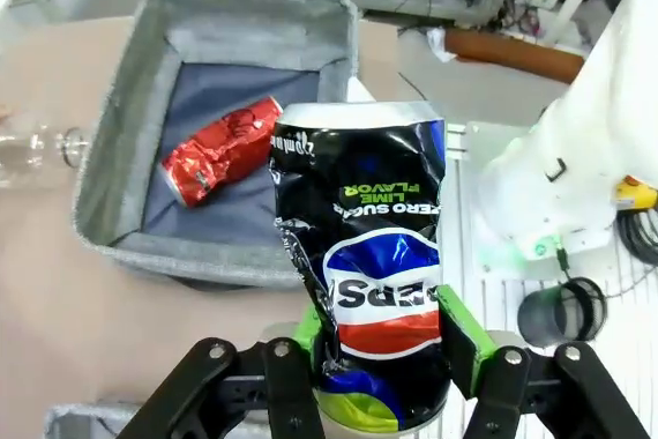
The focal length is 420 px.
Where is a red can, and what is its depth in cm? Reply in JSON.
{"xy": [225, 151], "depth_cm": 36.7}
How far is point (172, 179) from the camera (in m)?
0.35
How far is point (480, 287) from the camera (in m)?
0.53
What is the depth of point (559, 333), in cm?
44.7
